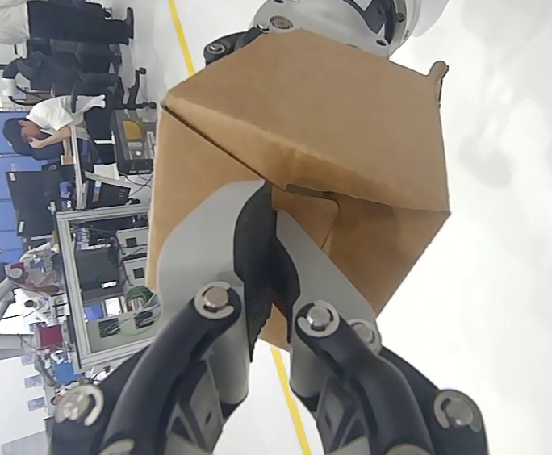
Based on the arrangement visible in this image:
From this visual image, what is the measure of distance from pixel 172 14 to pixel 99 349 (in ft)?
8.360

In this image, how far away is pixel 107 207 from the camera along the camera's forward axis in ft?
10.314

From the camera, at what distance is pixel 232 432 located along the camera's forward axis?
9.470 feet

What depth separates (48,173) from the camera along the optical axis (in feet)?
9.310

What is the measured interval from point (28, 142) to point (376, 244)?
356.6 cm

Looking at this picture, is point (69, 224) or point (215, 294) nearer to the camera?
point (215, 294)

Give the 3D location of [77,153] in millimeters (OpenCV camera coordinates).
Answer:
(-1505, -558, 2840)

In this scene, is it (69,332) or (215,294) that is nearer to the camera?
(215,294)

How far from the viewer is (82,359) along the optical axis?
2.724 meters

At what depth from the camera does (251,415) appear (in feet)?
8.481

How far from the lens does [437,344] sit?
0.527 meters

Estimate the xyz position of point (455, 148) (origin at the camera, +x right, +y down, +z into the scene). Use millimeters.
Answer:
(216, -95, 463)

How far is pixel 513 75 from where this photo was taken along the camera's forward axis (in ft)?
1.297

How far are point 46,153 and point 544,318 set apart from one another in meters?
3.726

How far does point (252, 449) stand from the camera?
8.684 ft

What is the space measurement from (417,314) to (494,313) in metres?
0.110

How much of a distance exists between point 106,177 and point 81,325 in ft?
3.911

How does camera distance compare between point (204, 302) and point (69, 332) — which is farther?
point (69, 332)

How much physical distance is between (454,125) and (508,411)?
13.64 inches

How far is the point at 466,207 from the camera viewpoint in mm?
464

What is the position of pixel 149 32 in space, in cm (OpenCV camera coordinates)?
(-109.1, -168.5, 322.4)
